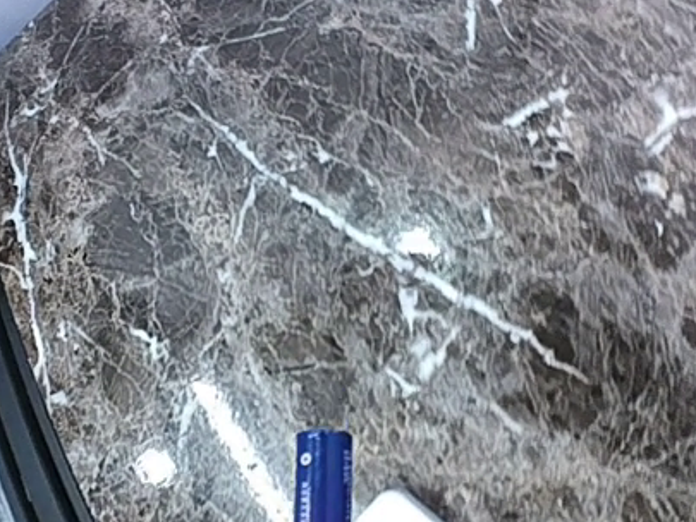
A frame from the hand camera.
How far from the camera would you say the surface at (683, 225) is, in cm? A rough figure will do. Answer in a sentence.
The surface at (683, 225) lies at roughly 24 cm from the camera.

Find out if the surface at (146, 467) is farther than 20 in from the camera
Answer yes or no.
no

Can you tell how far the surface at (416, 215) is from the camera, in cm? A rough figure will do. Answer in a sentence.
Measured from the camera, the surface at (416, 215) is 28 cm away.

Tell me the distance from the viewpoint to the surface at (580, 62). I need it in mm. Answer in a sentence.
The range from the camera to the surface at (580, 62) is 285 mm.

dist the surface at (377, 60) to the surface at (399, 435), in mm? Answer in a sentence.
Going straight from the surface at (377, 60) to the surface at (399, 435) covers 205 mm.

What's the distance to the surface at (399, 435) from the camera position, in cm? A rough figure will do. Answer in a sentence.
From the viewpoint of this photo, the surface at (399, 435) is 25 cm away.

